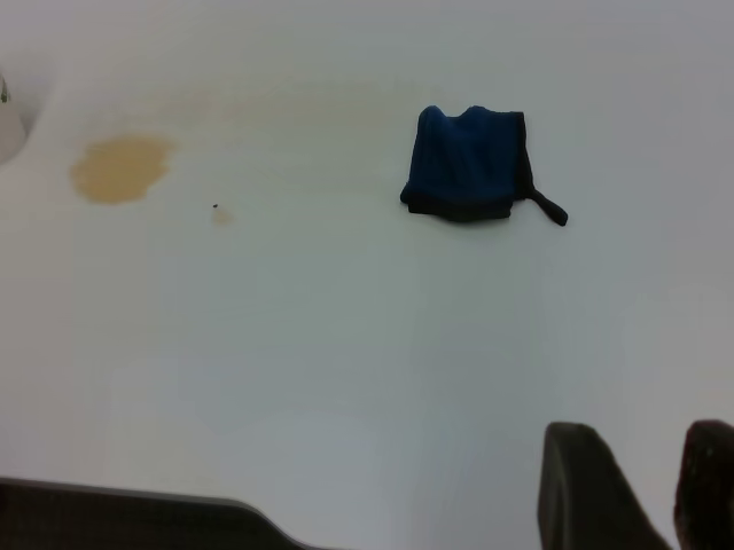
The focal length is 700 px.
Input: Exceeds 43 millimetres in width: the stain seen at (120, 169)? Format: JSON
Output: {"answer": true}
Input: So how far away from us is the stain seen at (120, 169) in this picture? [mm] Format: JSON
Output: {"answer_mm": 625}
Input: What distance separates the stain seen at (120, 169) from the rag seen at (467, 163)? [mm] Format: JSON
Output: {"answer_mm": 305}
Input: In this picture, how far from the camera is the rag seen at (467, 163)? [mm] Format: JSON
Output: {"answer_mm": 597}
